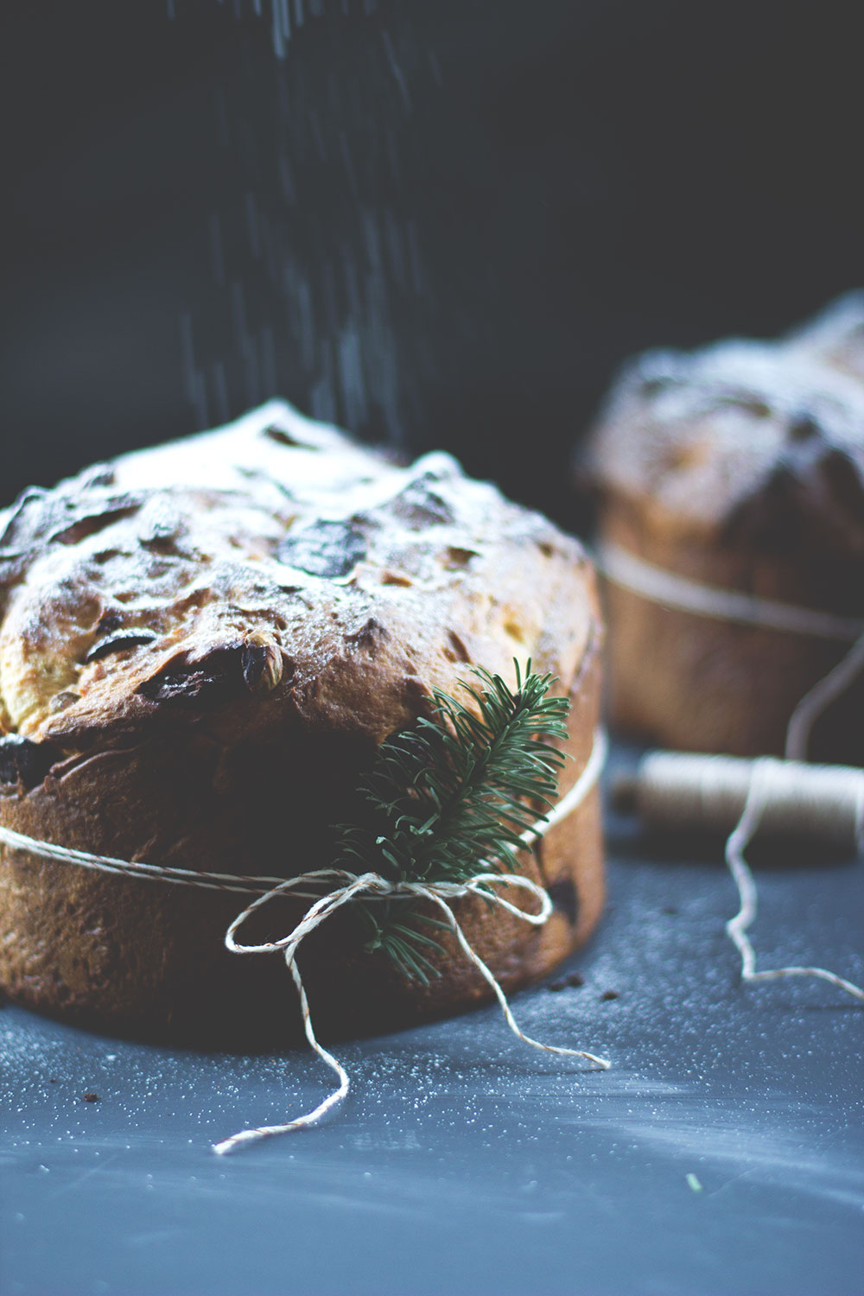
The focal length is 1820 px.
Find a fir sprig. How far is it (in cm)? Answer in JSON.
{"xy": [454, 801], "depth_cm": 43.7}
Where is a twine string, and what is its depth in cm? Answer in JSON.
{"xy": [404, 889], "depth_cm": 44.1}
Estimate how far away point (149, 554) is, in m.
0.47
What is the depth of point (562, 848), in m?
0.49
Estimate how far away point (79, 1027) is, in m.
0.46
